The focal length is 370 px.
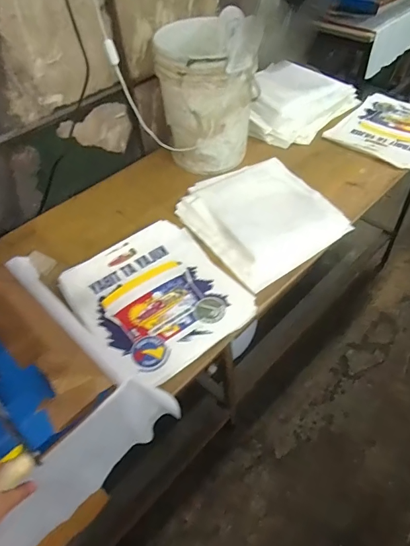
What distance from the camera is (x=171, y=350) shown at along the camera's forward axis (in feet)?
2.663

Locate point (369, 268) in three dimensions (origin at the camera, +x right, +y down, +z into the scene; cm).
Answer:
(79.2, -2.1, 178.7)

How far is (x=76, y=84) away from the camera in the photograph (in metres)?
1.085

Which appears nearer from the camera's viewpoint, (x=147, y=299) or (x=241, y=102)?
(x=147, y=299)

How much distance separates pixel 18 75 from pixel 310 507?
1643 mm

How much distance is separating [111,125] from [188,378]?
89.6 centimetres

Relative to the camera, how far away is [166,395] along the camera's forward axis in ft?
2.435

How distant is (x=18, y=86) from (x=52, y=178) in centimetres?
26.5

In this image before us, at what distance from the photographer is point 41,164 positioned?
113.2cm

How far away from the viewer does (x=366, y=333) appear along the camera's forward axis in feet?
5.549

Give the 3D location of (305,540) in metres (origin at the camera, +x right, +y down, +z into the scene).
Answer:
(0.345, 0.916, 1.270)

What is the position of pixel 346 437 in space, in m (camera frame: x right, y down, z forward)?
(0.526, 0.615, 1.382)

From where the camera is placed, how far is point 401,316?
1693 millimetres

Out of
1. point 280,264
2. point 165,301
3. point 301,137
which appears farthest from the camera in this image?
point 301,137

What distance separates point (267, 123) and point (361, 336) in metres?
1.026

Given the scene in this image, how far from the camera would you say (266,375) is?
57.88 inches

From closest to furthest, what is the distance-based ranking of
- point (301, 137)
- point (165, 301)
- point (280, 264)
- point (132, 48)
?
point (165, 301)
point (280, 264)
point (132, 48)
point (301, 137)

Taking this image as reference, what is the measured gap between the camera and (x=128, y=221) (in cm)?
114.1

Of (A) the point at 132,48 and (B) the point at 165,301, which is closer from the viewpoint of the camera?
(B) the point at 165,301

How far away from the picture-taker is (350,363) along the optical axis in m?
1.584

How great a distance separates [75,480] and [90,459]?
0.041 m

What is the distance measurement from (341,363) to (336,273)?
413 millimetres

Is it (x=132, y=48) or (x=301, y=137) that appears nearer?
(x=132, y=48)
